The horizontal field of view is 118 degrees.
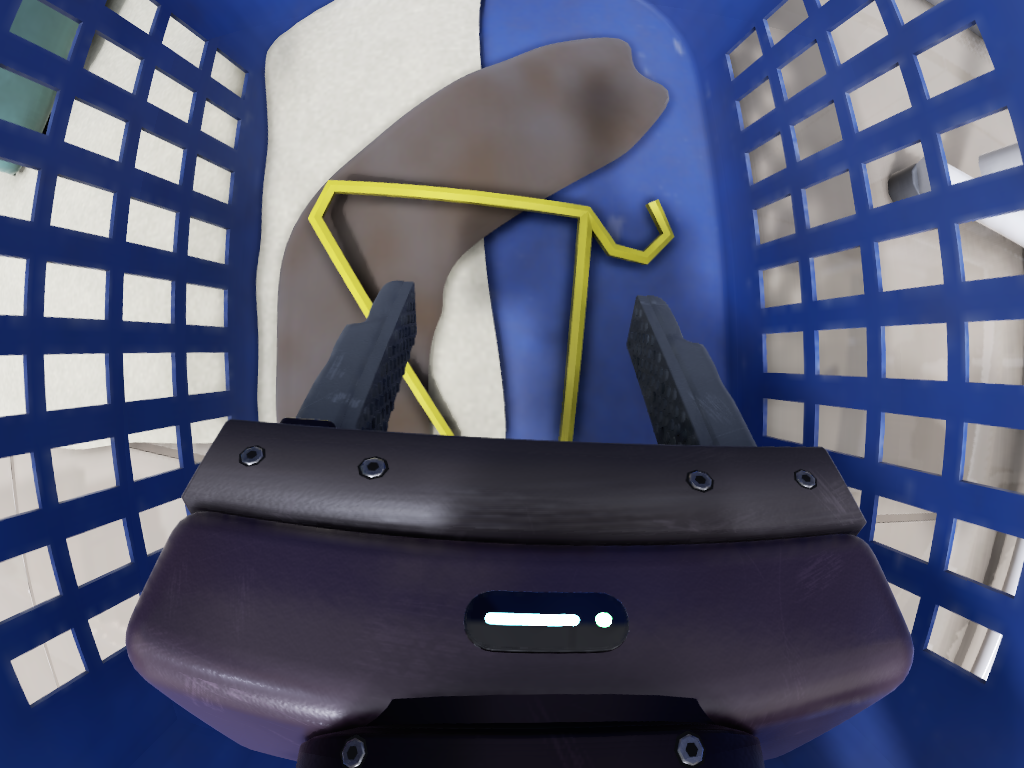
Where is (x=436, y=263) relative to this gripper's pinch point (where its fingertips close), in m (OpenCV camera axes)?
(-0.043, -0.039, 0.088)

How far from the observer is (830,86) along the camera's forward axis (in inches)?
6.27

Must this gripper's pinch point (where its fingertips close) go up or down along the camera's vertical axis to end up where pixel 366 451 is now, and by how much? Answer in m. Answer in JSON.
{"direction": "down", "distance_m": 0.034}

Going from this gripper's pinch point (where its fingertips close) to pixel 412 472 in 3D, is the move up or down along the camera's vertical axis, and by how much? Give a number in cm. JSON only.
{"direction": "down", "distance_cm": 3.7}

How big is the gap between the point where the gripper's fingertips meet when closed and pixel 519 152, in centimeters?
13.4

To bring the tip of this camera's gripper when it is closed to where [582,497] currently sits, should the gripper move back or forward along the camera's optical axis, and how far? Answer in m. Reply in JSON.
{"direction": "back", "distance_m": 0.093}

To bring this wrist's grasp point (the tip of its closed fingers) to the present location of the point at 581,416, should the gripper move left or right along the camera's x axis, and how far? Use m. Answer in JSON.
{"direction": "right", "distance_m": 0.035}

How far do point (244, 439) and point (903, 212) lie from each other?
21.5 centimetres

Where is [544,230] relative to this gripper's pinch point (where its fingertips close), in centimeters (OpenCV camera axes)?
(1.4, -6.3, 10.7)

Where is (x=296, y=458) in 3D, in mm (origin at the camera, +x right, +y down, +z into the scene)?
(-34, 12, 72)

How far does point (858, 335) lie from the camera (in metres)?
0.279

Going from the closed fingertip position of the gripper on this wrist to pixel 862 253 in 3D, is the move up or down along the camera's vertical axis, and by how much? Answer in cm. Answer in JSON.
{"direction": "up", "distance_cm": 3.0}

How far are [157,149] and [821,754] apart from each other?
0.521 m

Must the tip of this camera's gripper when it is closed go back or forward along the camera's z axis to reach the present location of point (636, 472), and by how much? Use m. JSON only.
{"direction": "back", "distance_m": 0.088}

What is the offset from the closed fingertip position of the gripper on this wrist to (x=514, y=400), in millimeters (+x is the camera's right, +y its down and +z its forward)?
(-3, 33, 111)

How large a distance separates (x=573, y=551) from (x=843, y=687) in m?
0.042

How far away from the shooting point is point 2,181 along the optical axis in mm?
254

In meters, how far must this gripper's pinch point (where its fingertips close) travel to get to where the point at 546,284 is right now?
0.114

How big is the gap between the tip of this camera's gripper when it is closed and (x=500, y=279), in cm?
11.4

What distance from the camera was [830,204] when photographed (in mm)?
274
